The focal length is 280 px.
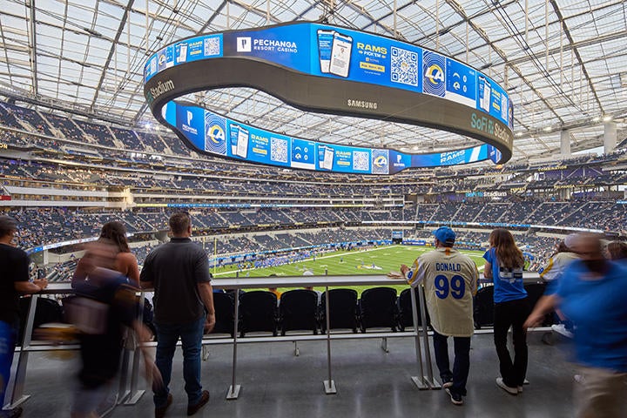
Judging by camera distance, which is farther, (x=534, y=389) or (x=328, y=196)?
(x=328, y=196)

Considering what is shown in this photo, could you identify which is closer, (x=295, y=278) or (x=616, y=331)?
(x=616, y=331)

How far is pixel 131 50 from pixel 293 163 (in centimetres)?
1612

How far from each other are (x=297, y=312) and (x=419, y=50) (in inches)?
148

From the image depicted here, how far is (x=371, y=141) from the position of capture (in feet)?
109

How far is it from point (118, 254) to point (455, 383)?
318 centimetres

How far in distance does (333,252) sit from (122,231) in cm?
3816

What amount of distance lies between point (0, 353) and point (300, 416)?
235cm

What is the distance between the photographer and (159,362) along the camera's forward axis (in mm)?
2371

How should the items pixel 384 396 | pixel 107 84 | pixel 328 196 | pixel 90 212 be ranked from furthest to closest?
pixel 328 196
pixel 90 212
pixel 107 84
pixel 384 396

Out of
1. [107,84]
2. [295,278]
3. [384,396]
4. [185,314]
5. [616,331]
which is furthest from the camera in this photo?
[107,84]

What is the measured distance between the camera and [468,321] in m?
2.54

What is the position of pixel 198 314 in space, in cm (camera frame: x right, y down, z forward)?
(-96, 88, 237)

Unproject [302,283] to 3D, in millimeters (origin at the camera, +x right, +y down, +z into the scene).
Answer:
(-123, 843, 3213)

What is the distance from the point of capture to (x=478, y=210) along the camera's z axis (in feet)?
160

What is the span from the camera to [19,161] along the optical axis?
2631 cm

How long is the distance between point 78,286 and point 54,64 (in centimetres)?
2355

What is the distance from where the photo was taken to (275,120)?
2484 cm

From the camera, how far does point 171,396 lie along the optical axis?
261 cm

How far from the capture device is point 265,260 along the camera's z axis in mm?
29547

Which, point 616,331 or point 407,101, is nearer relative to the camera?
point 616,331

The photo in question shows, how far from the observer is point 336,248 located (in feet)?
136

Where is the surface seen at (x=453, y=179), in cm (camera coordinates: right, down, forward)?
(2762, -576, 5609)
